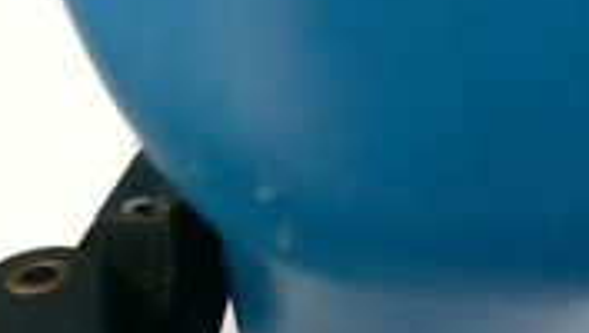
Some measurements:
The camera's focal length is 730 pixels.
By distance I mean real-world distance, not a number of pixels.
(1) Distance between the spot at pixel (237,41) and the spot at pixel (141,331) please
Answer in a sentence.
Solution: The vector from the spot at pixel (237,41) to the spot at pixel (141,331) has a length of 4.1 cm.
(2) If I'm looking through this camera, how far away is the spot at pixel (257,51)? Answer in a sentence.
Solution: The depth of the spot at pixel (257,51) is 4.7 cm.
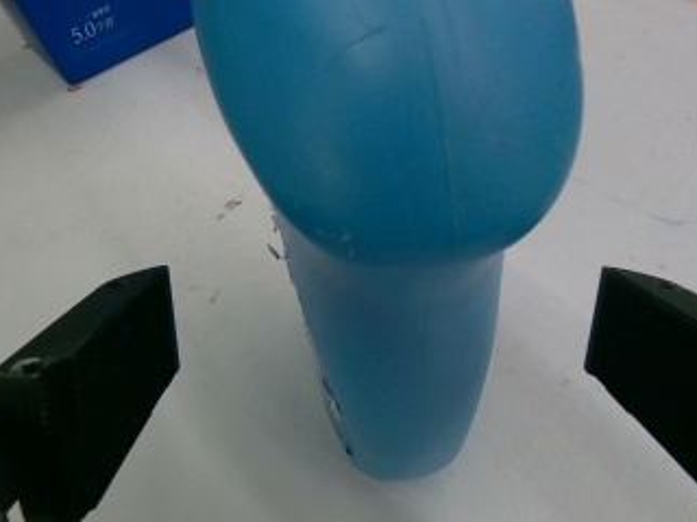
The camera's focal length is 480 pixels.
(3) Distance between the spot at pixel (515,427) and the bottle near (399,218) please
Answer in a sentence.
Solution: The vector from the spot at pixel (515,427) to the bottle near (399,218) has a length of 15.2 cm.
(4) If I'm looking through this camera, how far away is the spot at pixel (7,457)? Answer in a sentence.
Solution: The depth of the spot at pixel (7,457) is 6.0 cm.
